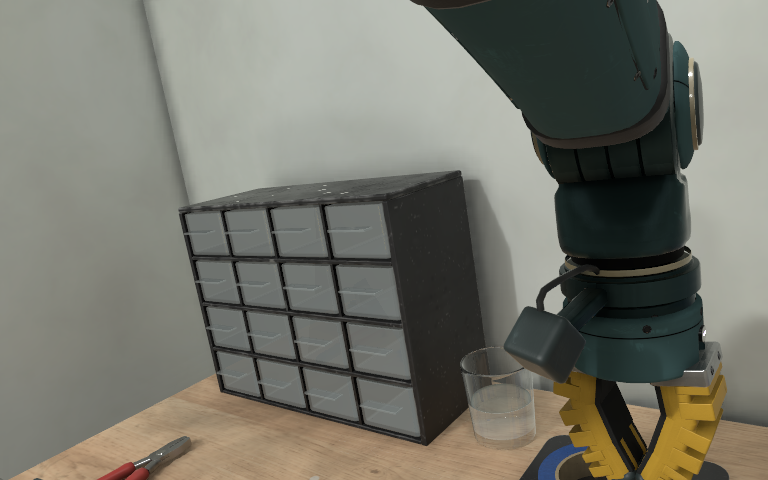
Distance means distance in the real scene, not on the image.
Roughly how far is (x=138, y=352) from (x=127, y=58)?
1.794 ft

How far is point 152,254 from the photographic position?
1.129 meters

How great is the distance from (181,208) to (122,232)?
27.7cm

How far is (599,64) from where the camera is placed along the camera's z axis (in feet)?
0.602

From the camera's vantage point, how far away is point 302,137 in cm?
95.0

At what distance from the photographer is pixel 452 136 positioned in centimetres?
78.1

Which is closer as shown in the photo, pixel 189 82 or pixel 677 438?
pixel 677 438

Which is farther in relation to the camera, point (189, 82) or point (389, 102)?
point (189, 82)

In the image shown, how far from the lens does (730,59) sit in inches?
22.48

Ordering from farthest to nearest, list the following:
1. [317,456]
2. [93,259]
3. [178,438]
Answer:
1. [93,259]
2. [178,438]
3. [317,456]

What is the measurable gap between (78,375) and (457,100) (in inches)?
31.19

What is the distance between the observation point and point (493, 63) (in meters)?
0.183

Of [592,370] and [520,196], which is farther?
[520,196]

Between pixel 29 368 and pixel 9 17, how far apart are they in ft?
1.852

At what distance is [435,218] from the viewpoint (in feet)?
2.306

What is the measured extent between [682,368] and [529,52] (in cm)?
20.0

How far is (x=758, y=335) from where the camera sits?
0.617 m

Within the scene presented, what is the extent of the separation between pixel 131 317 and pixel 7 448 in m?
0.277

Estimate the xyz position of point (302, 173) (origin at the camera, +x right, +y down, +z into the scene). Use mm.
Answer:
(-134, -109, 971)

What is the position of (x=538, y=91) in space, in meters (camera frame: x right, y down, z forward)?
(0.052, -0.050, 0.199)

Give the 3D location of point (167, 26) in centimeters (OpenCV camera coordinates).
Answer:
(-40.0, -39.4, 109.1)

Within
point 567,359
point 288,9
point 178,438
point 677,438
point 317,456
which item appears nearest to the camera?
point 567,359

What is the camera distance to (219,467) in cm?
71.8
